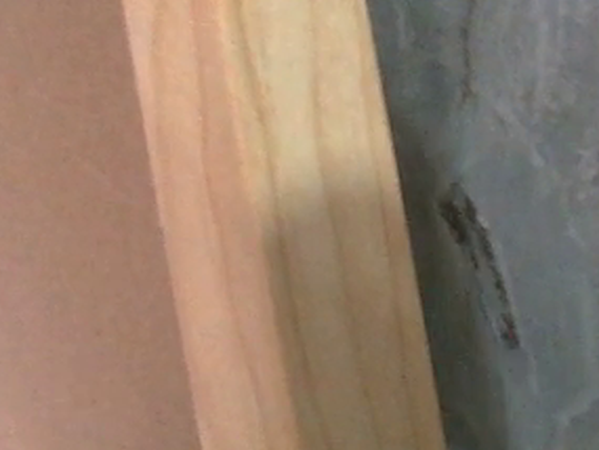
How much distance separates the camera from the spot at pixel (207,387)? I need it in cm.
6.9 cm
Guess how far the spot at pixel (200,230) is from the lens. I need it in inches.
2.8 in
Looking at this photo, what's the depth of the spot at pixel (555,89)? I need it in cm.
10.4 cm
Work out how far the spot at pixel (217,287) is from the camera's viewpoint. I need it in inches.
2.7 in
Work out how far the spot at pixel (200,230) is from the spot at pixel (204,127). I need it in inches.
0.3 in
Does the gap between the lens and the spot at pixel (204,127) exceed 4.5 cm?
yes
